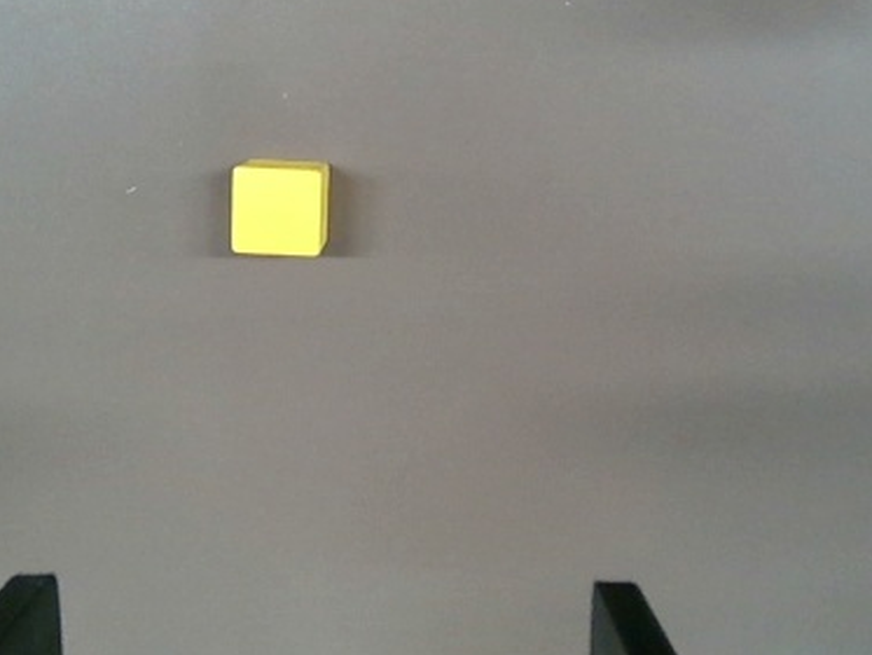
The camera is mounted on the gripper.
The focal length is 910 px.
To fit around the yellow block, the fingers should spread 5.6 centimetres.
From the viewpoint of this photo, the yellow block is 51.1 centimetres away.
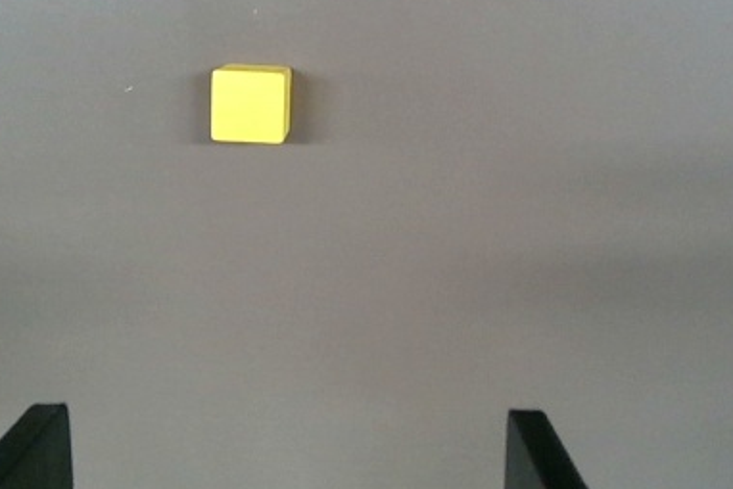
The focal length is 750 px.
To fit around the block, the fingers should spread 5.7 centimetres.
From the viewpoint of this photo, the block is 51.2 centimetres away.
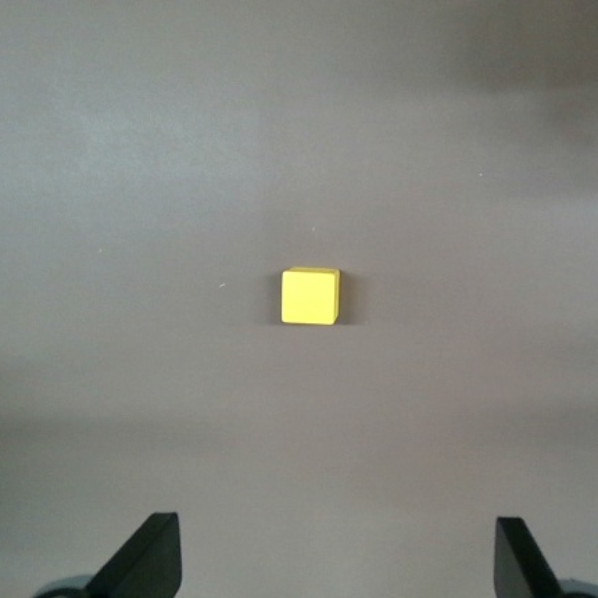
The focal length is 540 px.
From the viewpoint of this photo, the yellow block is 51.2 centimetres away.
